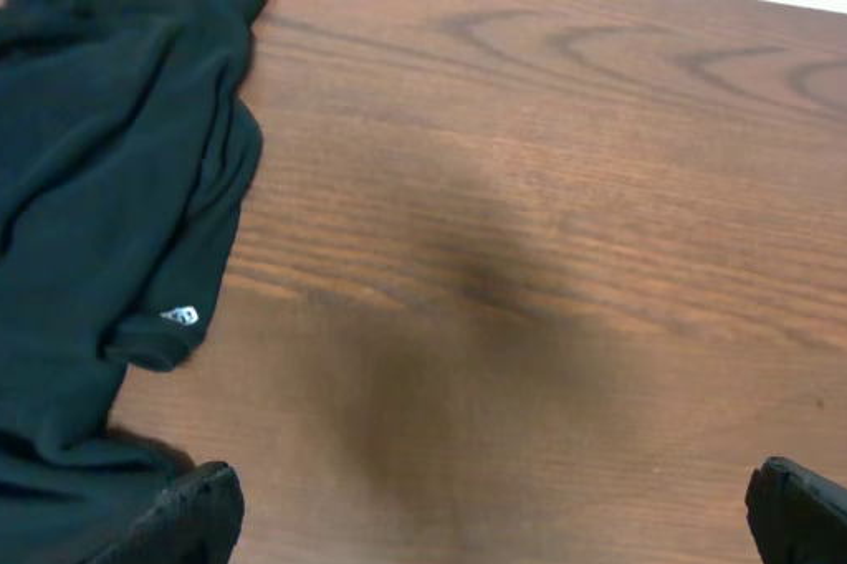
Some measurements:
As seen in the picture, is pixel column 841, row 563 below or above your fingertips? below
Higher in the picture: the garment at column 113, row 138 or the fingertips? the garment at column 113, row 138
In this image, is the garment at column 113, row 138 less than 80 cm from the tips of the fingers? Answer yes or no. yes
